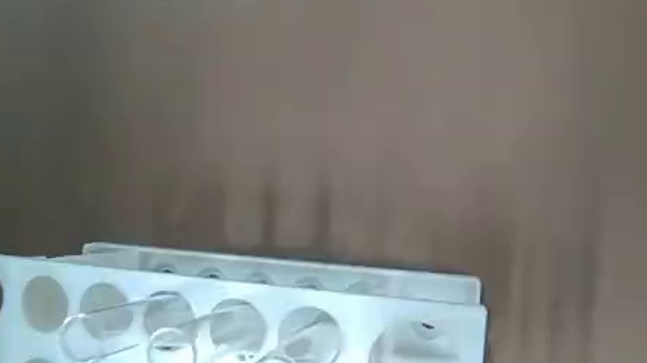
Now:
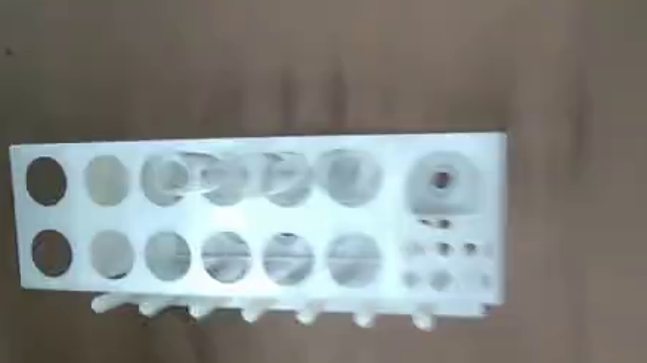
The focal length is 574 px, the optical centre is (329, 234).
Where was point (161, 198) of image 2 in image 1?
[101, 332]
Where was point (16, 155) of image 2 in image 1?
out of view
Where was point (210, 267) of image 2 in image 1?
out of view
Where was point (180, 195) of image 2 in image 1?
[121, 331]
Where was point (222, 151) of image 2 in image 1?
[169, 289]
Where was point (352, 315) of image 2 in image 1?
out of view
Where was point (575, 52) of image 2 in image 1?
[588, 192]
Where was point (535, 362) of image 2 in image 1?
out of view
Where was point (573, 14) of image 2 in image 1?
[588, 150]
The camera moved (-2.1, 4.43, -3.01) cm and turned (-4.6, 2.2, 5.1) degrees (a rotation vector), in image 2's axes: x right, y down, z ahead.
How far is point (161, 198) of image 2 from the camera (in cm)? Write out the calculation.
Match in image 1: (101, 332)
Lens distortion: small
Without the rotation = (101, 332) rotated by (4.6, -2.2, -5.1) degrees = (86, 307)
Disparity in y = 307 - 198 = 109 px
Pixels from centre = 307 - 234 = 73 px
Depth = (focal length × move down - pixels from centre × move ahead) / disparity = (574 × 4.43 - 73 × (-3.01)) / 109 = (2542.82 - (-219.73)) / 109 = 2762.55 / 109 = 25.3 cm
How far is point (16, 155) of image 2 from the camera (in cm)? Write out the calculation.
Match in image 1: out of view, so can't triangulate
Depth by eye ≈ 26.6 cm
